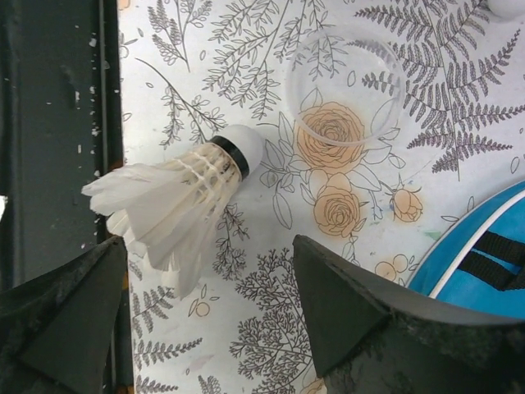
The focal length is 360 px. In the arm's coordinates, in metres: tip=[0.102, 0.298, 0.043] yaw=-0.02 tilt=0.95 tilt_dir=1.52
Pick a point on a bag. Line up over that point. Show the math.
Bag: at (486, 272)
Going straight down, the gripper lands at: (208, 244)
Error right in the image ≈ 0.134 m
Error up in the image ≈ -0.015 m
Image right, in the arm's axes = (cos(yaw), sin(yaw)) = (cos(-0.02), sin(-0.02)) = (1.000, -0.020)
Image up, in the arm's axes = (-sin(yaw), cos(yaw)) = (0.020, 1.000)
Move = error right × image right + error up × image up = 0.134 × (1.000, -0.020) + (-0.015) × (0.020, 1.000) = (0.134, -0.018) m
New position = tip + move = (0.102, 0.298) + (0.134, -0.018) = (0.236, 0.280) m
Length of the move = √(0.134² + (-0.018)²) = 0.135 m
Already lined up (within 0.02 m)? 0.135 ≥ 0.02, so no
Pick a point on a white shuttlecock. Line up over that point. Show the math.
White shuttlecock: at (162, 200)
Going straight down, the gripper lands at: (208, 244)
Error right in the image ≈ -0.019 m
Error up in the image ≈ 0.018 m
Image right, in the arm's axes = (cos(yaw), sin(yaw)) = (cos(-0.02), sin(-0.02)) = (1.000, -0.020)
Image up, in the arm's axes = (-sin(yaw), cos(yaw)) = (0.020, 1.000)
Move = error right × image right + error up × image up = -0.019 × (1.000, -0.020) + 0.018 × (0.020, 1.000) = (-0.019, 0.018) m
New position = tip + move = (0.102, 0.298) + (-0.019, 0.018) = (0.083, 0.316) m
Length of the move = √((-0.019)² + 0.018²) = 0.026 m
Already lined up (within 0.02 m)? 0.026 ≥ 0.02, so no
